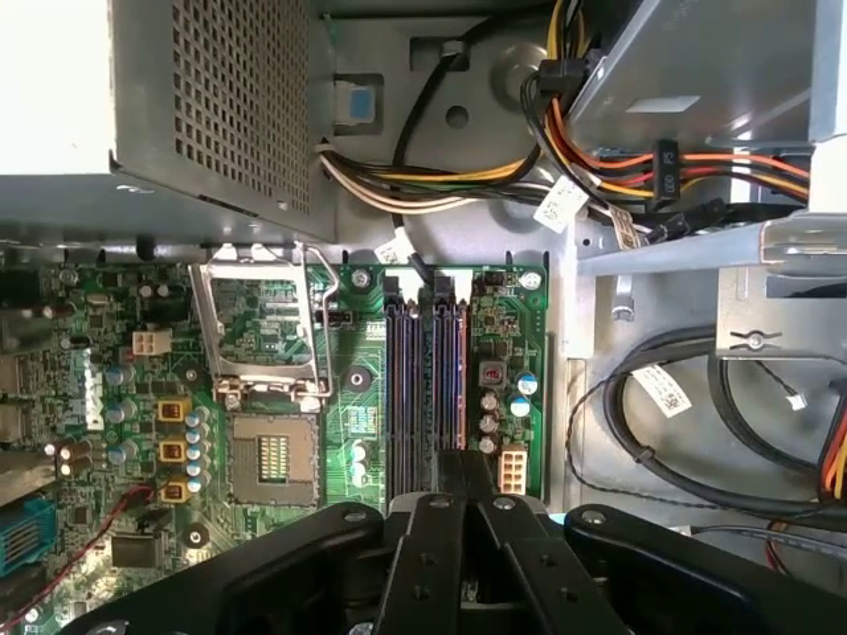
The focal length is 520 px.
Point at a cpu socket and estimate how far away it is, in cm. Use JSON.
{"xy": [271, 451], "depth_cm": 23.3}
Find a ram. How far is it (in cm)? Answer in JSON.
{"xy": [459, 377], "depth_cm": 21.8}
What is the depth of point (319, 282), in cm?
21.8
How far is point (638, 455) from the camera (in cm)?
22.7
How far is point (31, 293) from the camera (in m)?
0.227
